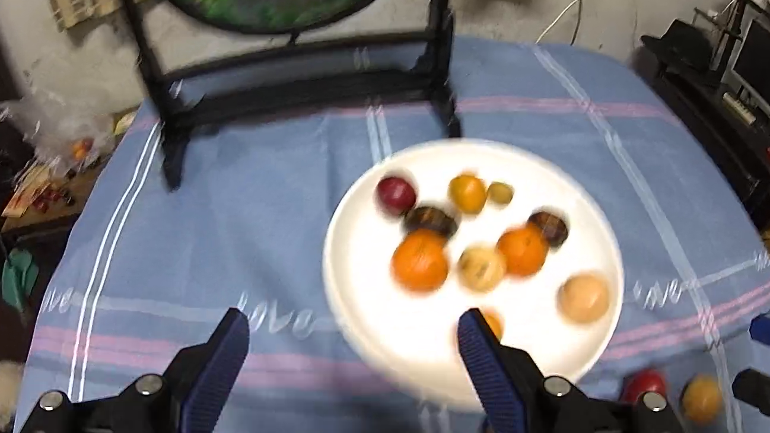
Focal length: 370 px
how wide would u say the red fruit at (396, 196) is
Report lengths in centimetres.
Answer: Around 3.3 centimetres
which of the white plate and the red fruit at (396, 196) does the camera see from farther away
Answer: The red fruit
